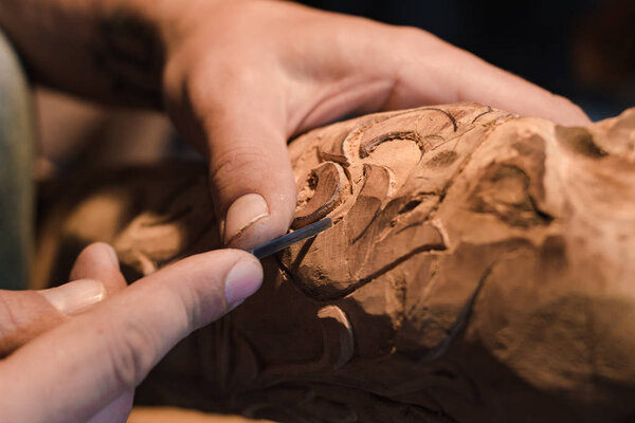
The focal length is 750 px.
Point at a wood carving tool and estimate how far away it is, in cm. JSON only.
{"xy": [291, 238], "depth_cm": 23.7}
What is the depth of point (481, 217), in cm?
21.1
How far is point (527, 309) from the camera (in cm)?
20.1
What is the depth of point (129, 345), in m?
0.205
